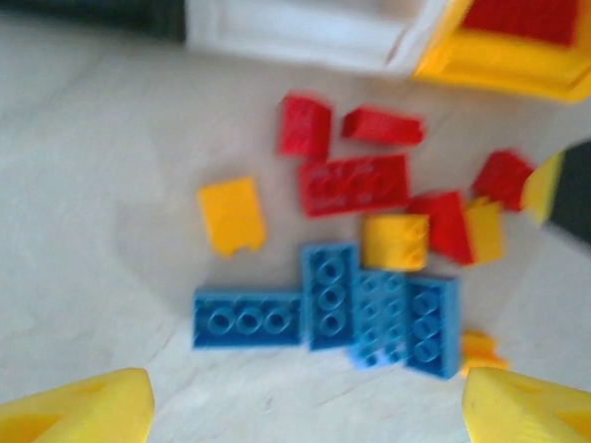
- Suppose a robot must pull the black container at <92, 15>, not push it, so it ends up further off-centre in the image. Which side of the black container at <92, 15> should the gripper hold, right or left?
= left
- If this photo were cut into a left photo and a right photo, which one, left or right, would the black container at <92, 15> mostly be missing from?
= right
